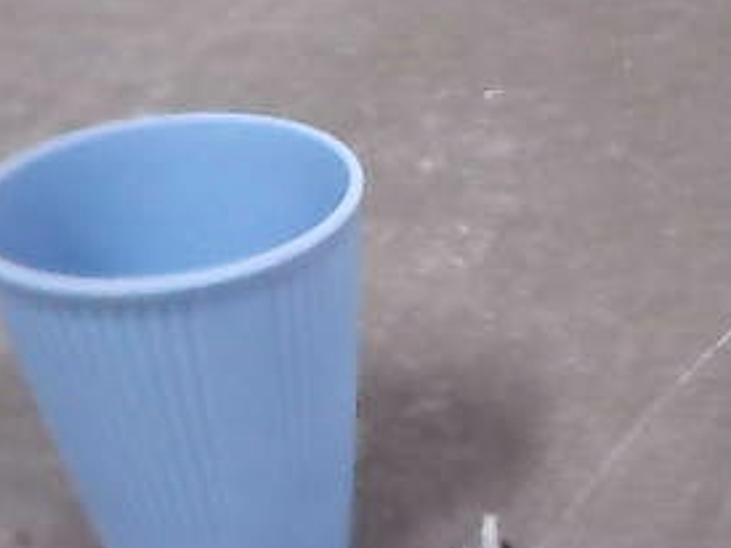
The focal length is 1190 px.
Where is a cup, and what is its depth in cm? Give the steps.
Pixel: (176, 368)
Opposite edges: (23, 374), (357, 384)
Size in the image = √((357 - 23)² + (384 - 374)²) = 334 px
Actual size ≈ 7.0 cm
Distance from the camera = focal length · actual size / size in the image = 1190 · 7.0 / 334 = 24.9 cm
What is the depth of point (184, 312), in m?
0.223
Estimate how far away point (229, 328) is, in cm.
23.0
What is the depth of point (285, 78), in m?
0.598
